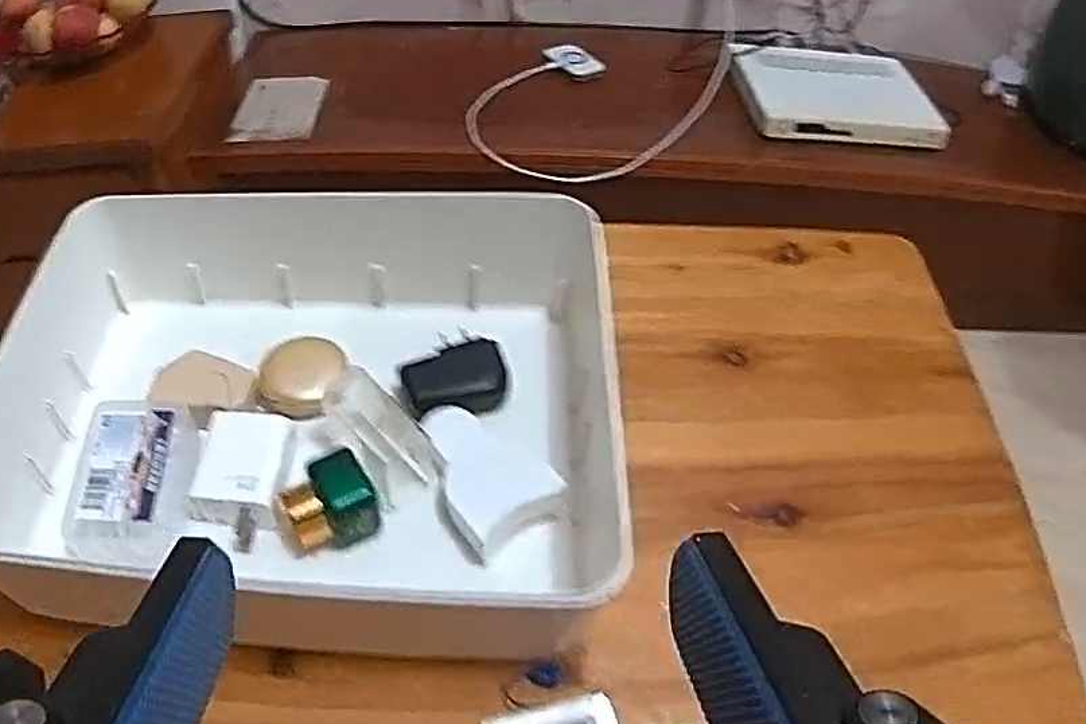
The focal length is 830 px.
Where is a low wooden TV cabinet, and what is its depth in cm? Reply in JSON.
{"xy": [712, 164], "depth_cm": 110.1}
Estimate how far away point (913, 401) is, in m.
0.45
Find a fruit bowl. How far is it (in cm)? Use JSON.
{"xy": [78, 15], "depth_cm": 104.3}
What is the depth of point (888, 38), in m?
1.32
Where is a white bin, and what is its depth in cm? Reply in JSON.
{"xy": [610, 405], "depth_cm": 35.6}
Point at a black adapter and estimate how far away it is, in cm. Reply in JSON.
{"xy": [454, 380], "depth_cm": 44.6}
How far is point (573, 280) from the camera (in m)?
0.48
